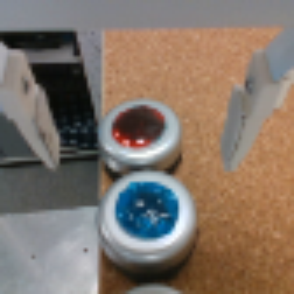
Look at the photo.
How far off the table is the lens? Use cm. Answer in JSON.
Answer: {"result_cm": 25.8}
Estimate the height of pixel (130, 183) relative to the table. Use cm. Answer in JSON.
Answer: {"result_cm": 3.9}
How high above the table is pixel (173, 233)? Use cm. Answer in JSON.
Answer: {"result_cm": 3.8}
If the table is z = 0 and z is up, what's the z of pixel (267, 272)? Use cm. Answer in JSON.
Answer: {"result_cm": 0.0}
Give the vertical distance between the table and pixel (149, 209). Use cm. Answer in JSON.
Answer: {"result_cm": 4.5}
